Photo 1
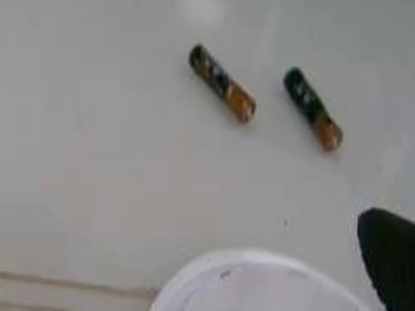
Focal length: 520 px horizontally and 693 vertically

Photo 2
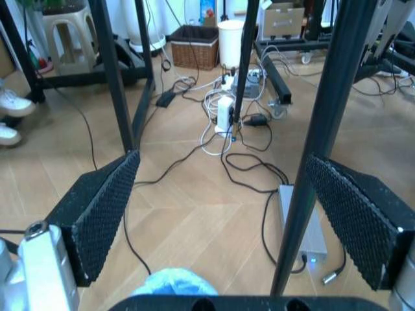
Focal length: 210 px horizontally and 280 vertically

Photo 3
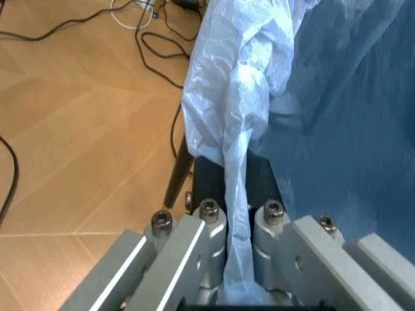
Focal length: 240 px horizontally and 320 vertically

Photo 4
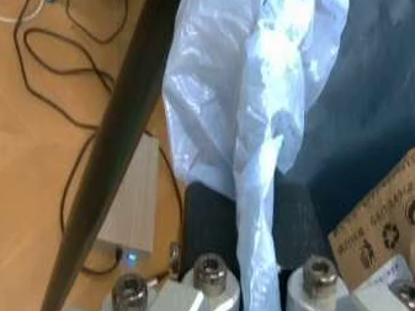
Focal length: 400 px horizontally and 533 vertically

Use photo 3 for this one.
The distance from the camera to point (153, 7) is 106.2 cm.
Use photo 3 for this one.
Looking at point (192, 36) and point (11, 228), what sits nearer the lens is point (11, 228).
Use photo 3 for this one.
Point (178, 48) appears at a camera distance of 103.1 cm.
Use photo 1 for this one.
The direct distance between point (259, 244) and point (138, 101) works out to 8.1 cm.
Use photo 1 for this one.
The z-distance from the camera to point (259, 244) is 21.8 cm.
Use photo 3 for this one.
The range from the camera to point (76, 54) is 84.1 cm.
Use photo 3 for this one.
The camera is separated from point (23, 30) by 81.5 cm.
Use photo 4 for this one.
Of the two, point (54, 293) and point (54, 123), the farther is point (54, 123).
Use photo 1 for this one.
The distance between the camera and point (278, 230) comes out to 22.7 cm.
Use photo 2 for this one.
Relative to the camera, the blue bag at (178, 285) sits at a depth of 48.0 cm.
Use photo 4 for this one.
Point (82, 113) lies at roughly 106.0 cm from the camera.
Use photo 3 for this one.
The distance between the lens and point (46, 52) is 80.5 cm.
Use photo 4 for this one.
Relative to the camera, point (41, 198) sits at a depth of 91.5 cm.
